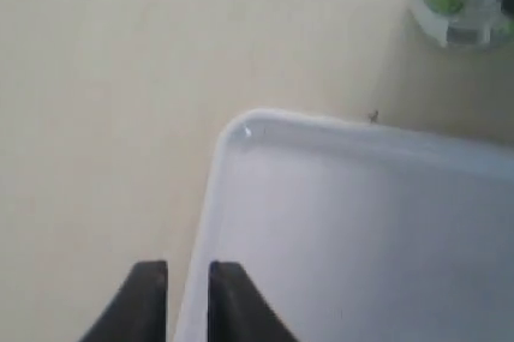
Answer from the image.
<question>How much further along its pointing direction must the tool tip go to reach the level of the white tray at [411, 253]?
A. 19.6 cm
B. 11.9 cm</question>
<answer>A.</answer>
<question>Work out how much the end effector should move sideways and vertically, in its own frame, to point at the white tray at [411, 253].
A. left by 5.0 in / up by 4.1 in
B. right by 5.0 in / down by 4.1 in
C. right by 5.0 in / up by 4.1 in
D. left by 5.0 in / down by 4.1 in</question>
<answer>B.</answer>
